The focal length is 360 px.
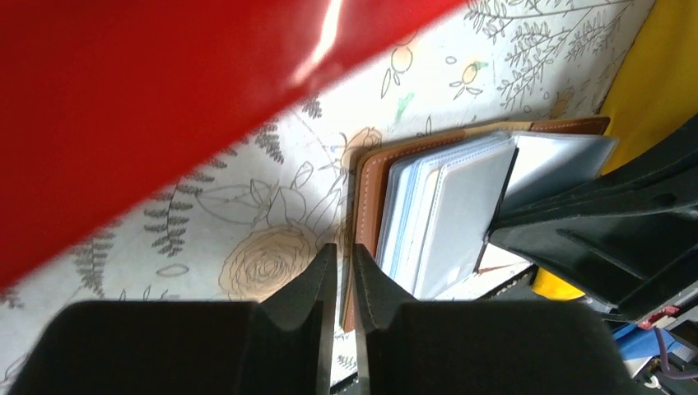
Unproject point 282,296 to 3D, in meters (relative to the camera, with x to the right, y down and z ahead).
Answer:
(-0.017, 0.024, 0.087)

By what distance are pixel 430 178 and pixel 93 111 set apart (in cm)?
11.2

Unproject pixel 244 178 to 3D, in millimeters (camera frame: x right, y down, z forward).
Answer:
(-34, -7, 112)

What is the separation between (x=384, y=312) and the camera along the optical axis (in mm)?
76

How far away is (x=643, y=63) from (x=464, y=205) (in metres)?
0.152

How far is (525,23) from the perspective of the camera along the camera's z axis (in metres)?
0.150

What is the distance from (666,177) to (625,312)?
0.072 meters

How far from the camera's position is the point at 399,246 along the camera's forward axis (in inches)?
6.16

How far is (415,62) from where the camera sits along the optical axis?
0.128m

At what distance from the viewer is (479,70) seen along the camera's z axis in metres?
0.149

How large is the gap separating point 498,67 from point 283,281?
0.131m

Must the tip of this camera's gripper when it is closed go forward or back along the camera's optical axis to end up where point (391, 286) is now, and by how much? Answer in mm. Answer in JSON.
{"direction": "back", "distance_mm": 55}

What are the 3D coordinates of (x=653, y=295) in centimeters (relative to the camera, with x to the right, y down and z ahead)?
(15.3, 4.7, 17.6)

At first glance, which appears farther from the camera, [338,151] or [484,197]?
[484,197]

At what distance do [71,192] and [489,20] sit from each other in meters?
0.151

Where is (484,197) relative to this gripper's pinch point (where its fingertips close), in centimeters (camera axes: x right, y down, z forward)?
(6.9, -2.0, 2.8)

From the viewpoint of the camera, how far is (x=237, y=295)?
5.33 inches

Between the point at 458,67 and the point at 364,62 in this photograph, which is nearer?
the point at 364,62

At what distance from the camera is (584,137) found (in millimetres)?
178

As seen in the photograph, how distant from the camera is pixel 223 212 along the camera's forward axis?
0.376 ft

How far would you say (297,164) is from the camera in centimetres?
12.1

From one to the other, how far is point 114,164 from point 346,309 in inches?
4.77

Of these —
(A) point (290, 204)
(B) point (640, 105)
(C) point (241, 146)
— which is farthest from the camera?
(B) point (640, 105)

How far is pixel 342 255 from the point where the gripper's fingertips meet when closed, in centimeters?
1.0

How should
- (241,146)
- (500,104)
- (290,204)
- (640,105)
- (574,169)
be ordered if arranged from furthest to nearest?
(640,105), (574,169), (500,104), (290,204), (241,146)

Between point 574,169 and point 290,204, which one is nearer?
point 290,204

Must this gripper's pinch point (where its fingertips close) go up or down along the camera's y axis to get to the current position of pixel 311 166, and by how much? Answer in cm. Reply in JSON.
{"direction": "up", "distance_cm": 3.1}
